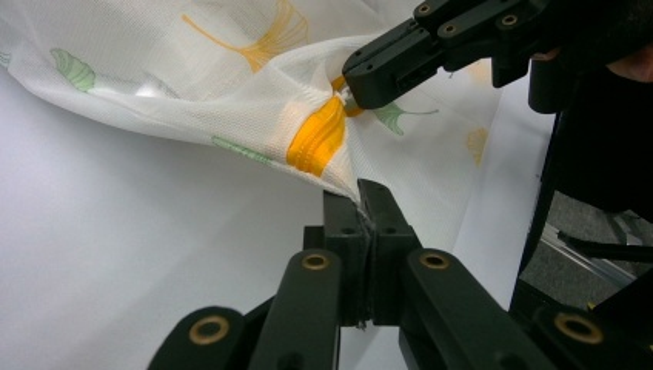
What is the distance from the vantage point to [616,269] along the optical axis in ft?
3.316

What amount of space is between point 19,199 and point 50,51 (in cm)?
7.3

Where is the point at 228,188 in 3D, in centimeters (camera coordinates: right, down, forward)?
(-5.2, 0.2, 17.6)

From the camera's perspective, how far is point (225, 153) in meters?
0.190

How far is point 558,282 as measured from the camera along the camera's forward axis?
0.967 metres

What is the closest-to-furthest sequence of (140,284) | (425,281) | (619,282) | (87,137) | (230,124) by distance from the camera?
1. (425,281)
2. (230,124)
3. (140,284)
4. (87,137)
5. (619,282)

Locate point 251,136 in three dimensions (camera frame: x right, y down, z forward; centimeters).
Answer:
(-2.4, -1.5, 10.6)

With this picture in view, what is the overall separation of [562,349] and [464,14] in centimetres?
13.3

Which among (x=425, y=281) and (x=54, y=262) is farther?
(x=54, y=262)

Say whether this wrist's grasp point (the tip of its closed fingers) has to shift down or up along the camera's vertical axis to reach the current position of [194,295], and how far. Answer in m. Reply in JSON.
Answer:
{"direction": "down", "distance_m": 0.038}

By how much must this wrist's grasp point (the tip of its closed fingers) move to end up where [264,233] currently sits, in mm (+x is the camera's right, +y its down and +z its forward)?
(-40, 16, 51)

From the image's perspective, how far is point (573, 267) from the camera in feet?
3.323

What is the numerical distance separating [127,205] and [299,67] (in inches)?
4.00

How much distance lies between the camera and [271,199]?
0.178 meters

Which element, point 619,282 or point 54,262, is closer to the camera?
point 54,262

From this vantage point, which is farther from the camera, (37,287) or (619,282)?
(619,282)

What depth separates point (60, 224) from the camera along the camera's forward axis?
0.464 ft

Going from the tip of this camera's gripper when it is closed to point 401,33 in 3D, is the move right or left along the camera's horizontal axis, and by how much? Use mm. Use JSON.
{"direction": "right", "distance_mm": 25}

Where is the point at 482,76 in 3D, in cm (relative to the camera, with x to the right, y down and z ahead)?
(14.3, -10.0, 30.4)

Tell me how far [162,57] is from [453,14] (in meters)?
0.142

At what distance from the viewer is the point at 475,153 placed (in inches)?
9.62

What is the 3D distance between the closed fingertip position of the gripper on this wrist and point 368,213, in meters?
0.023

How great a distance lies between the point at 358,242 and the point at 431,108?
0.210 m

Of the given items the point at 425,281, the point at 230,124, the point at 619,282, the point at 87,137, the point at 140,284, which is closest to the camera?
the point at 425,281

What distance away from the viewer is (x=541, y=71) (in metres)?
0.188

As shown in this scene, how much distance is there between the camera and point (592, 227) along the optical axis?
3.679 ft
